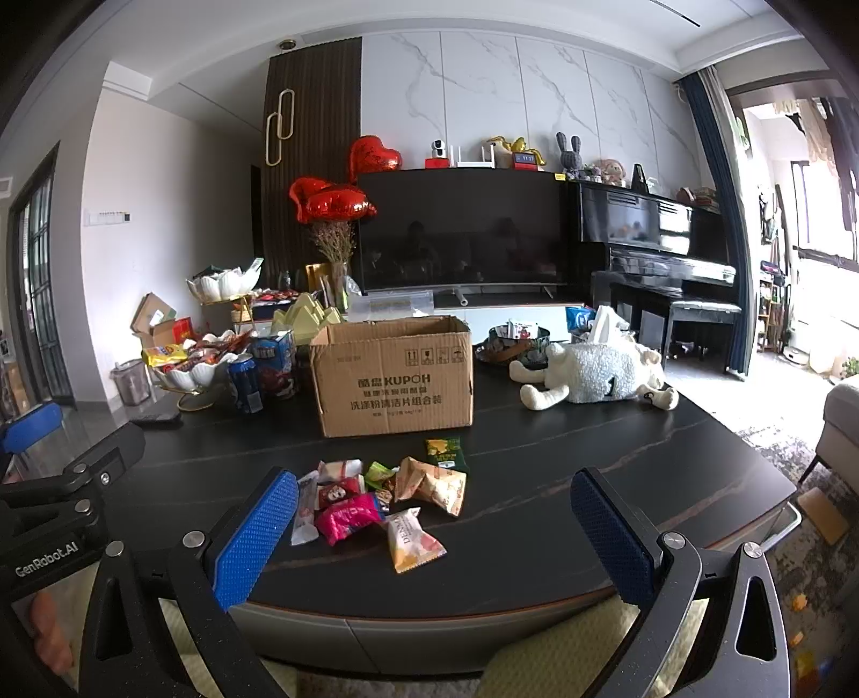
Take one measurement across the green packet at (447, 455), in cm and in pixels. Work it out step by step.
Real size ≈ 4.7 cm
Edge pixels: (428, 456), (463, 455)
Size in the image = √((463 - 428)² + (456 - 455)²) = 35 px
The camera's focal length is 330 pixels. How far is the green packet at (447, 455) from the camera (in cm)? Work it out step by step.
Distance from the camera = focal length × real size / size in the image = 330 × 4.7 / 35 = 44.3 cm
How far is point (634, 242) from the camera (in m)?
1.680
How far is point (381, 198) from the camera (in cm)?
168.6
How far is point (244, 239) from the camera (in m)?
3.192
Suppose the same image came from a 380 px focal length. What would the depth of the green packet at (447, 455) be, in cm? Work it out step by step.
Distance from the camera = focal length × real size / size in the image = 380 × 4.7 / 35 = 51.0 cm
